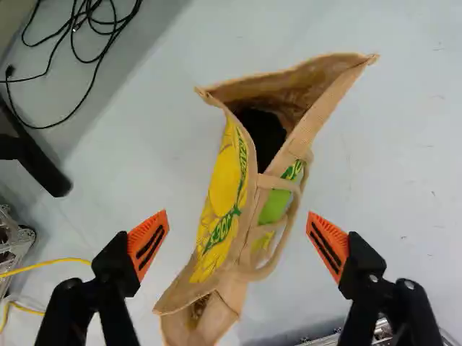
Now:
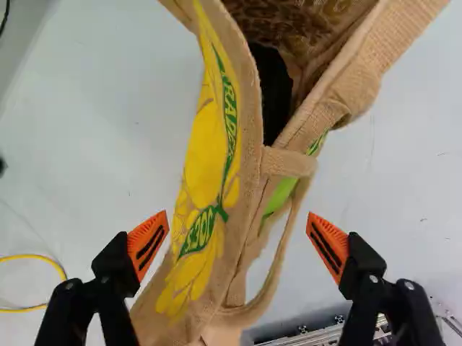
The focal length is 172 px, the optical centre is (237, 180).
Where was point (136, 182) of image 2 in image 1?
[171, 200]
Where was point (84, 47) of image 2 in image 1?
[146, 108]
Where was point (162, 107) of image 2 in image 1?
[195, 147]
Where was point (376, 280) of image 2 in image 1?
on the gripper
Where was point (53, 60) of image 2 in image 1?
[123, 114]
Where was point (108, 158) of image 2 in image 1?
[153, 181]
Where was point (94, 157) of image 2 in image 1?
[143, 181]
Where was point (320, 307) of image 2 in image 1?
[320, 319]
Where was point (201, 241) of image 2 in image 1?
[221, 236]
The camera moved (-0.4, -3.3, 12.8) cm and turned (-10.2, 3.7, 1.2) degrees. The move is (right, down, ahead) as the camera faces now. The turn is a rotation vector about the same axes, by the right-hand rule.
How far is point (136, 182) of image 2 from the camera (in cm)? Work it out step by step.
Match in image 1: (171, 200)
Lens distortion: small
Without the rotation = (171, 200) rotated by (10.2, -3.7, -1.2) degrees = (158, 171)
Parallax in x = 158 - 136 = 22 px
Pixels from centre = 158 - 237 = -79 px
Depth = (focal length * move right - pixels from centre * move ahead) / parallax = (172 * (-0.4) - (-79) * 12.8) / 22 = (-68.8 - (-1011.2)) / 22 = 942.4 / 22 = 42.8 cm
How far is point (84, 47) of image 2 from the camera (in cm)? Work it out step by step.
Match in image 1: (146, 108)
Lens distortion: too large to triangulate
Estimated depth: about 35.5 cm
